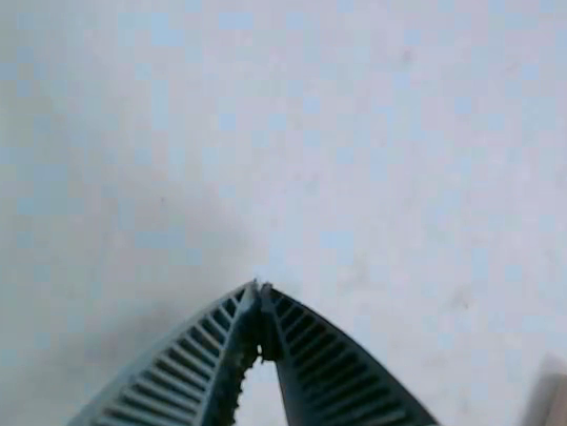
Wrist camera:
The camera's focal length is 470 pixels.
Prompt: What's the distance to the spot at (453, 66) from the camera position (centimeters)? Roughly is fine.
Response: 17 cm

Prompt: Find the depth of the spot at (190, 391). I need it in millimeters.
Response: 87 mm

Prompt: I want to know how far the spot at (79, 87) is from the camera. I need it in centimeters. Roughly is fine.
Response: 16 cm

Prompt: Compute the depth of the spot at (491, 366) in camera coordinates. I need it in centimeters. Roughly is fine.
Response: 15 cm

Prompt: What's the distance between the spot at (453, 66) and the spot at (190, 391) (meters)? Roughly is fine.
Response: 0.14 m

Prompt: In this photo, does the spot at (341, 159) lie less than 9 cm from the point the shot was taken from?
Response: no

